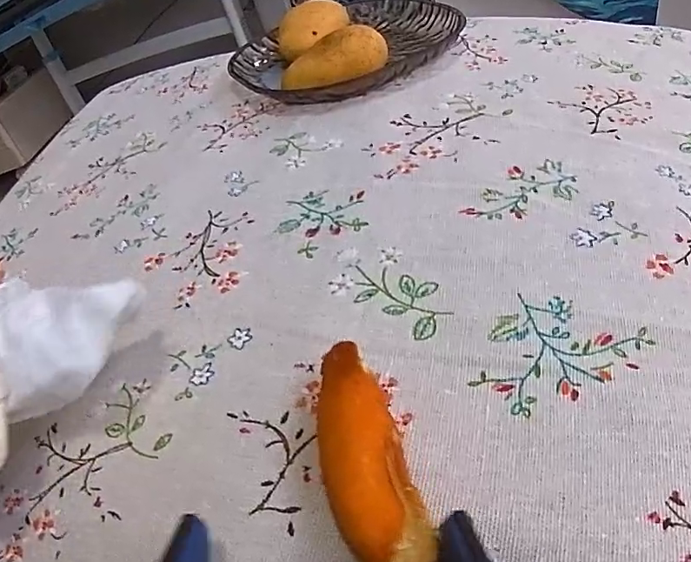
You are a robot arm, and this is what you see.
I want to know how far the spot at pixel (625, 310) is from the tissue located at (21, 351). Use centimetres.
18.8 cm
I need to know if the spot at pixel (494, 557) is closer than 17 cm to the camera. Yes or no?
yes
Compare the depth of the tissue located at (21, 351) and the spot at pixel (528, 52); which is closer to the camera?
the tissue located at (21, 351)
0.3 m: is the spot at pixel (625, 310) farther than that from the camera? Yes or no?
no
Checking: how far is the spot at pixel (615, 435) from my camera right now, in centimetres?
12.2 cm
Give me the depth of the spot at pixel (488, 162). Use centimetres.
21.8 cm
